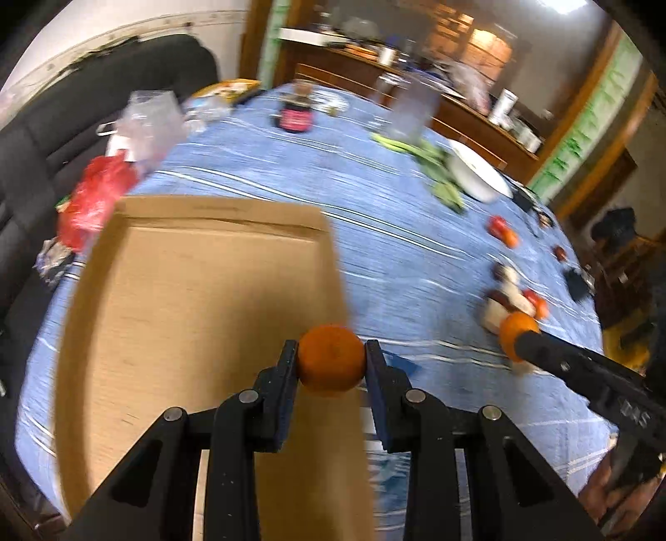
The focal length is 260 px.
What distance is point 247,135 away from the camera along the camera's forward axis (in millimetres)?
322

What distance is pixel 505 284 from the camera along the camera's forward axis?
0.993 feet

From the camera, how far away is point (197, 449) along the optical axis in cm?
6.2

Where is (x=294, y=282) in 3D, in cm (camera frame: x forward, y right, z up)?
(21.9, -3.3, -0.2)

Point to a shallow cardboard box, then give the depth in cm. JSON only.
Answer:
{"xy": [200, 300], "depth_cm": 18.3}

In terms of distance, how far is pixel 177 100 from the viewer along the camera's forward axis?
0.70 m

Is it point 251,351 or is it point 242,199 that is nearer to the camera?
point 251,351

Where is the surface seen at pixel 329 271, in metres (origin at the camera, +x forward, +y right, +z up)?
(0.213, -0.003, 0.008)

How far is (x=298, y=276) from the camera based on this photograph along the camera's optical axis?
0.23 m

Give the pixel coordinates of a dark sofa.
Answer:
(50,137)

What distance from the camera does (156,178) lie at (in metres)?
0.23

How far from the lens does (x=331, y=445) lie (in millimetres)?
155

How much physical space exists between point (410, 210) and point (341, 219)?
10.4 centimetres

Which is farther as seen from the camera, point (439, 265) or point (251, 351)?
point (439, 265)

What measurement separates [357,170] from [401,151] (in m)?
0.14

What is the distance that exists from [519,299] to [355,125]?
42.1cm

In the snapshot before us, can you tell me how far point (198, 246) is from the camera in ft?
0.68

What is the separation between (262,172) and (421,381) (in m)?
0.27

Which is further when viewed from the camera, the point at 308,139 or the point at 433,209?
the point at 308,139
